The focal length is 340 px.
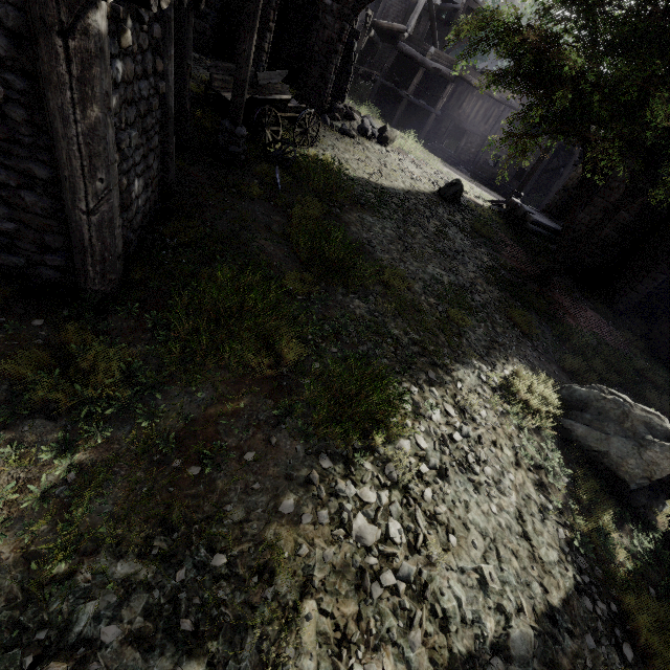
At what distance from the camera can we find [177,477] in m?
3.46

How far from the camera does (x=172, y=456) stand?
352 centimetres

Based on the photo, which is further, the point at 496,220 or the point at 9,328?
the point at 496,220

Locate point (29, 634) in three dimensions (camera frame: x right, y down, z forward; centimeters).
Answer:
(-227, 223, 249)

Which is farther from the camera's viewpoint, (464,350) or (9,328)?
(464,350)

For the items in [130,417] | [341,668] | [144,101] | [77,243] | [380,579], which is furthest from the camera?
[144,101]

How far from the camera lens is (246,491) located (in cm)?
353

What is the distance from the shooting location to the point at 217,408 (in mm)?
3992

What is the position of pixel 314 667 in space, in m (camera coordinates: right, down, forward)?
(-0.17, 2.81, 2.84)

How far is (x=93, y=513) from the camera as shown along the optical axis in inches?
122

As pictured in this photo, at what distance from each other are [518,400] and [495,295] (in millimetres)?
4412

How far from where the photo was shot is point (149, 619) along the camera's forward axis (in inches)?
108

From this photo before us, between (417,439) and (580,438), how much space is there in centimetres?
355

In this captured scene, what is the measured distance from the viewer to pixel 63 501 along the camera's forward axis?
10.1ft

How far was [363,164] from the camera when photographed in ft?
43.0

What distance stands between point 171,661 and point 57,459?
210 centimetres

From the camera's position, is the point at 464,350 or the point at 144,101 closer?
the point at 144,101

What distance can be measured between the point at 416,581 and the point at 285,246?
5.94 metres

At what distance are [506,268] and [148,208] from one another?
1108 cm

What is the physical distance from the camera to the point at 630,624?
411cm

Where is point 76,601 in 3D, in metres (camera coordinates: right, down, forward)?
(-2.07, 2.14, 2.69)

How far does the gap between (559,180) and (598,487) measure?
30.2 m

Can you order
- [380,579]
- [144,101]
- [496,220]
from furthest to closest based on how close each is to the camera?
[496,220] > [144,101] > [380,579]
